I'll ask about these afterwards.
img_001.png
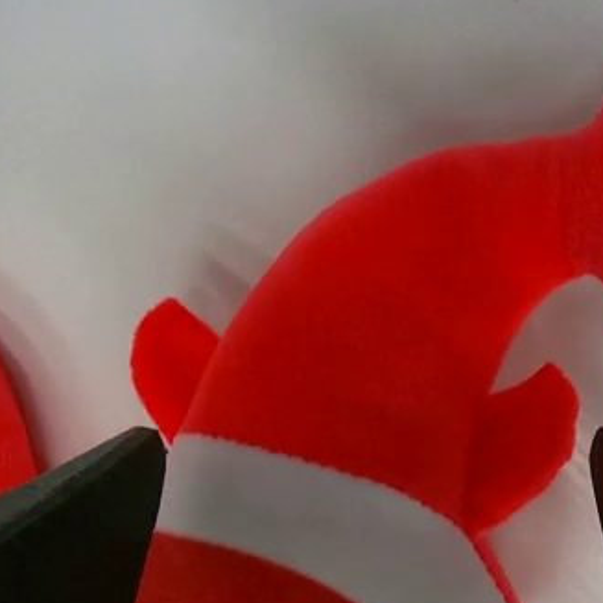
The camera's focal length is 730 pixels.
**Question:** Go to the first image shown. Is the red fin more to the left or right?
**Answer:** right

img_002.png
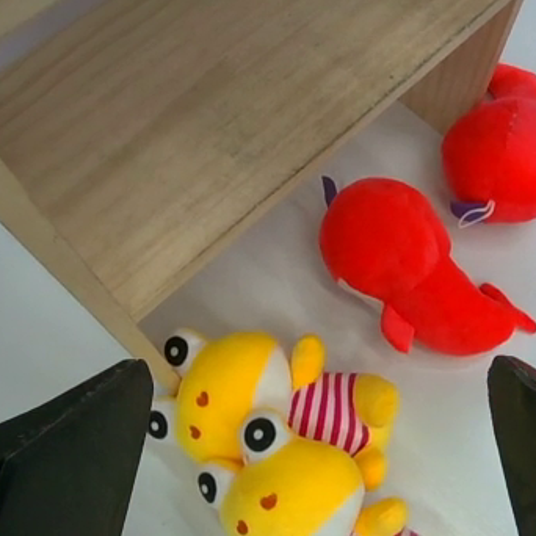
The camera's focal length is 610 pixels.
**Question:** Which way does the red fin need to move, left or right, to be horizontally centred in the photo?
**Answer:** left

